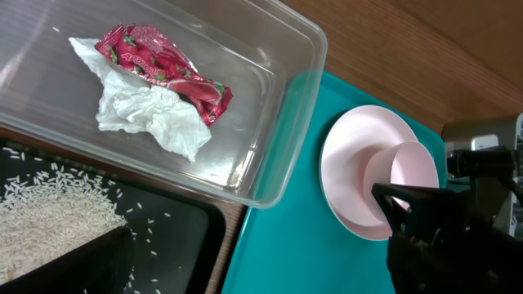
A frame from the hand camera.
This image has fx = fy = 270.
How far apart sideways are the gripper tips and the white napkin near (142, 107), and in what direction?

Left: 11.6 centimeters

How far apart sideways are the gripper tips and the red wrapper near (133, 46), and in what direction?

Left: 12.2 centimeters

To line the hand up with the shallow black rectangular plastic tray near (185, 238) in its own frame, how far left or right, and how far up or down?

Left: 8.3 centimeters / down: 14.5 centimeters

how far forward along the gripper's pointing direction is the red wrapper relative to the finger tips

Approximately 19.7 centimeters

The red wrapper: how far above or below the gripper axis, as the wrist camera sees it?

Up: 4.9 centimeters

